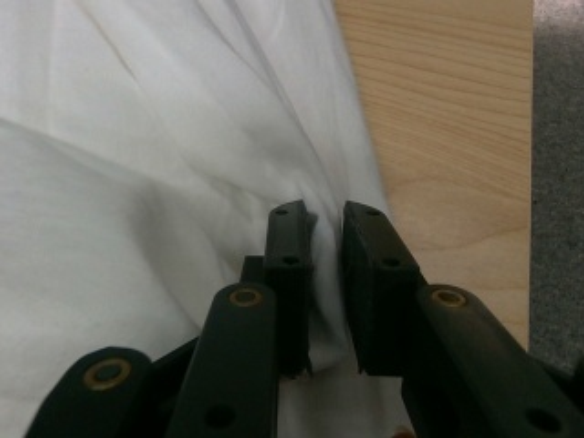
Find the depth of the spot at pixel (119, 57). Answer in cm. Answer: 15.8 cm
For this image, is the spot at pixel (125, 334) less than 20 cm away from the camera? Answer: yes
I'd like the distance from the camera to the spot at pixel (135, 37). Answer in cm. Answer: 15.2 cm
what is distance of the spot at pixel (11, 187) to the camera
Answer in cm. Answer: 13.0 cm
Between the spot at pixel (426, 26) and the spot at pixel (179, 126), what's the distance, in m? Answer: 0.103 m
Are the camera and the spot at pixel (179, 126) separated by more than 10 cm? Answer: yes
